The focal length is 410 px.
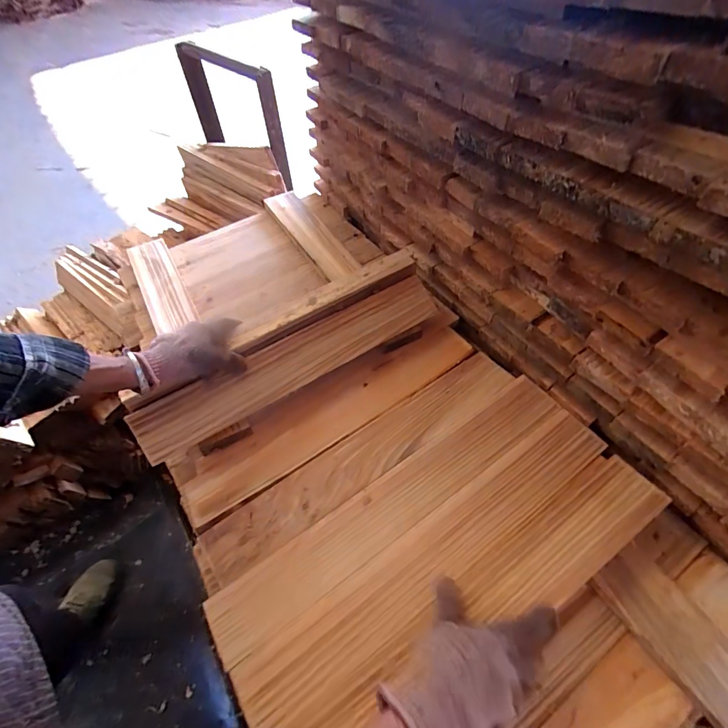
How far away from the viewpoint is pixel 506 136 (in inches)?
18.40

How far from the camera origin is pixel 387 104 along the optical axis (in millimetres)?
634

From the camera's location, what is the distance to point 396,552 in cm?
47.3

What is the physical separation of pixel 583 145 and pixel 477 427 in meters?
0.352

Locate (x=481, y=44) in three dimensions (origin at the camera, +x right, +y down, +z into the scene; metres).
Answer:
(0.137, -0.372, 0.472)

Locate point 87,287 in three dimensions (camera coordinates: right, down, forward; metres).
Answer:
(-0.779, -0.214, 1.143)

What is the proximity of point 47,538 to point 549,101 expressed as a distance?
1.449 metres

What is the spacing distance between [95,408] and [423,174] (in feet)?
3.100

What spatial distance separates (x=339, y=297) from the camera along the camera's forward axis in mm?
613

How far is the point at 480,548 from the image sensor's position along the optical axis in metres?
0.468

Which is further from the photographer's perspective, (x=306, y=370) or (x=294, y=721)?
(x=306, y=370)

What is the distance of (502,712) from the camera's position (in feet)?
1.126

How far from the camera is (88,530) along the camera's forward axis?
1098 millimetres

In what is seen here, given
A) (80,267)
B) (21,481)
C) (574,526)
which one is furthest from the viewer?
(80,267)

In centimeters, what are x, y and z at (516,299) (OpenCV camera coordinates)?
(22.0, -9.3, 58.7)

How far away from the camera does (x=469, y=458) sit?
0.539 meters

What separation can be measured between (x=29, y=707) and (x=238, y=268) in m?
0.692

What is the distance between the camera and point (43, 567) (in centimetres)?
103.6

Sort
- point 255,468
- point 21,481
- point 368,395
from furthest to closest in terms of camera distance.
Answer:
point 21,481, point 368,395, point 255,468

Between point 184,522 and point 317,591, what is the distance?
760 millimetres

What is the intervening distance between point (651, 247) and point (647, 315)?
74mm

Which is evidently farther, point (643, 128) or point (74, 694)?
point (74, 694)

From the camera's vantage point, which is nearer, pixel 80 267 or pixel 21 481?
pixel 21 481
